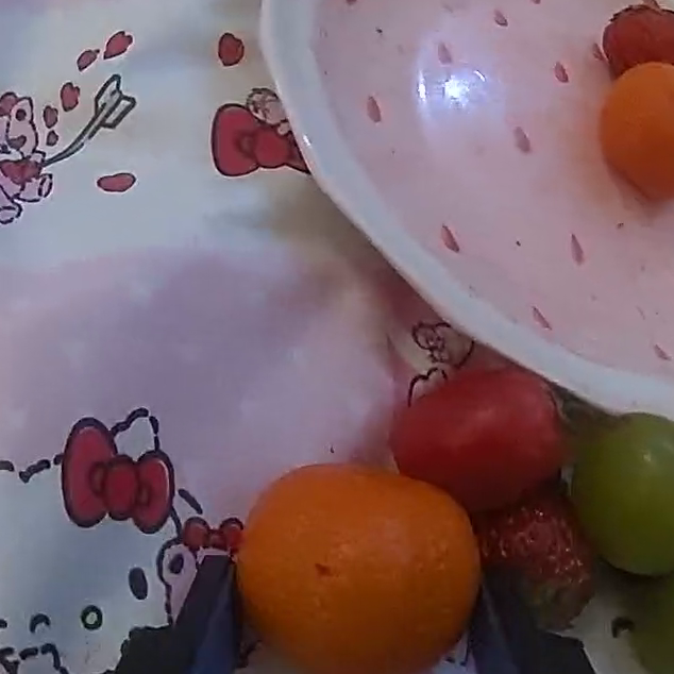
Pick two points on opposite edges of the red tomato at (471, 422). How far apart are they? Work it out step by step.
True span ≈ 2.8 cm
Edge pixels: (448, 376), (513, 505)
Apparent span = √((513 − 448)² + (505 − 376)²) = 144 px
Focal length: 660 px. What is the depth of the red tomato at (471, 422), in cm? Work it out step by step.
Depth = focal length × true span ÷ apparent span = 660 × 2.8 ÷ 144 = 12.8 cm
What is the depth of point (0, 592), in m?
0.103
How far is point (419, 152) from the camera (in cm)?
16.4
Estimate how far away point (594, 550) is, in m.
0.127
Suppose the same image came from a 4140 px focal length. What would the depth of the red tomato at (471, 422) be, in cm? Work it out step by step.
Depth = focal length × true span ÷ apparent span = 4140 × 2.8 ÷ 144 = 80.5 cm
